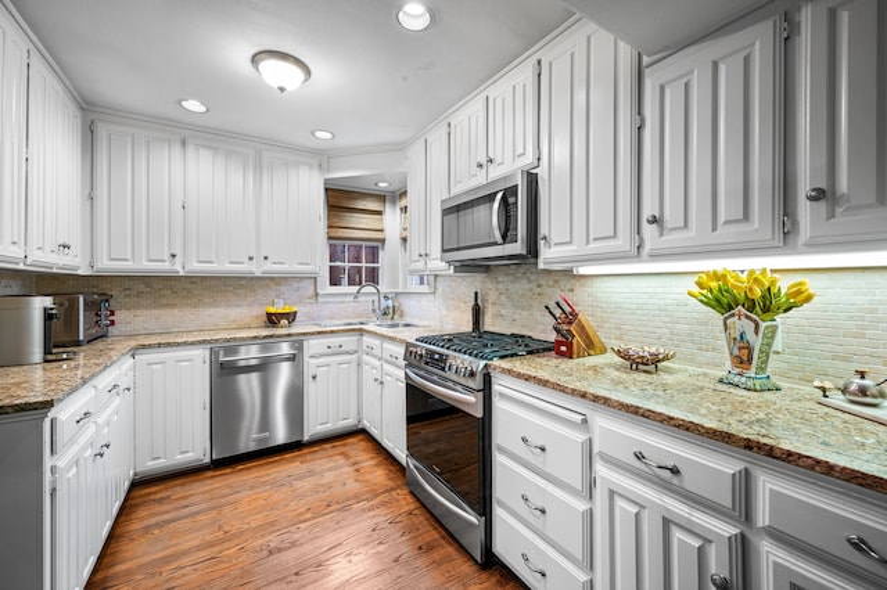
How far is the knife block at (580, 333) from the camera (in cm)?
186.7
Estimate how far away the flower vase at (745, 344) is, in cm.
131.1
